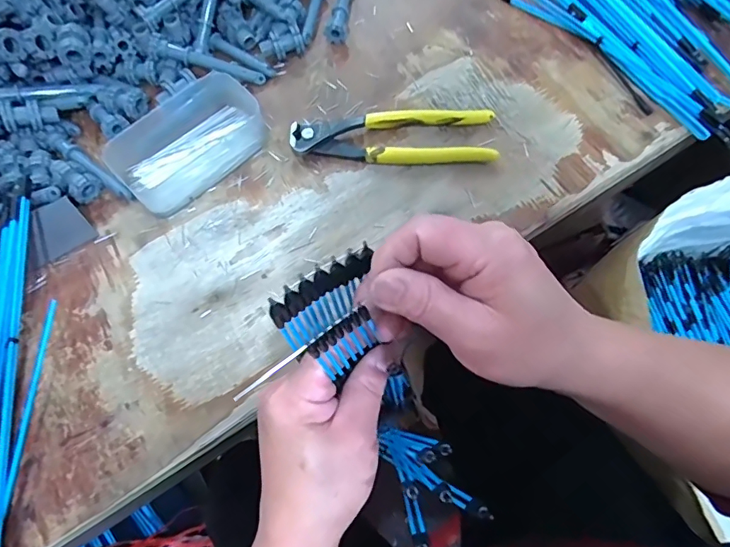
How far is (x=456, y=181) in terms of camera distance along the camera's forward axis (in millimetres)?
388

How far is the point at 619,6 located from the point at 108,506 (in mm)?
568

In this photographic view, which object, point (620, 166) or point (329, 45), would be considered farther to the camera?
point (329, 45)

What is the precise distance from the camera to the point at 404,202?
383mm

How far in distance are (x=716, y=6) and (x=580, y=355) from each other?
40.4 centimetres

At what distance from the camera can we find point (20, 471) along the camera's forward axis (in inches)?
12.52

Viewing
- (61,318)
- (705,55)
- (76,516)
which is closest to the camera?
(76,516)

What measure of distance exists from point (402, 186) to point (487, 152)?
0.239ft

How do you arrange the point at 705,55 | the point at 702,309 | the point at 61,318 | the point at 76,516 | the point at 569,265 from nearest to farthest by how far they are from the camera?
the point at 76,516 → the point at 61,318 → the point at 705,55 → the point at 702,309 → the point at 569,265

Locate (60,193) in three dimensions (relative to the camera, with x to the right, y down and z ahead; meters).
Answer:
(-0.235, -0.062, 0.382)

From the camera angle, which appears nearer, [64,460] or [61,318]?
[64,460]

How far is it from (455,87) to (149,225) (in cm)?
28.3

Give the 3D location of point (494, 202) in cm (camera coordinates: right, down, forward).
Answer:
(10.1, -5.6, 38.0)

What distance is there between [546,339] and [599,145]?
0.253 meters

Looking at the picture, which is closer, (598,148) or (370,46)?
(598,148)

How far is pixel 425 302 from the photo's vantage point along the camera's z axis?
0.209 meters

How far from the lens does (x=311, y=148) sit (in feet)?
1.300

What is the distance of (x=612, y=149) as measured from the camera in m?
0.390

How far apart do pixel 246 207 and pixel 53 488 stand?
22.9cm

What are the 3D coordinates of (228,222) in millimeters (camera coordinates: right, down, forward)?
(-108, -41, 387)

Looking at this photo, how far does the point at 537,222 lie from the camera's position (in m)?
0.368

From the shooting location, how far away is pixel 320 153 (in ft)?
1.316

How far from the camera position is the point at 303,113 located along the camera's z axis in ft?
1.393
